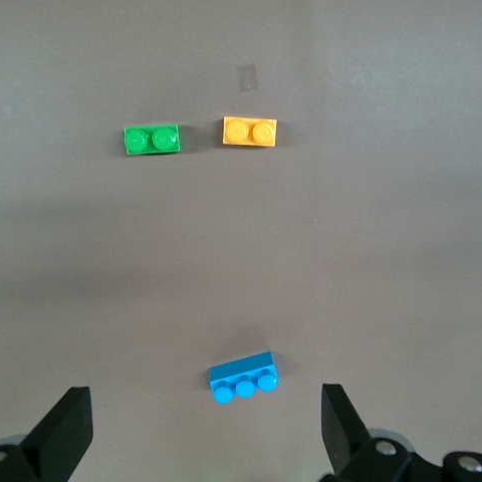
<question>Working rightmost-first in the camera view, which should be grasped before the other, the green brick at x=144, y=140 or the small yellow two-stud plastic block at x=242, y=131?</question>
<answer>the small yellow two-stud plastic block</answer>
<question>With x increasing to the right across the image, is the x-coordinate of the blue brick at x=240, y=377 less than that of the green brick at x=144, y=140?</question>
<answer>no</answer>
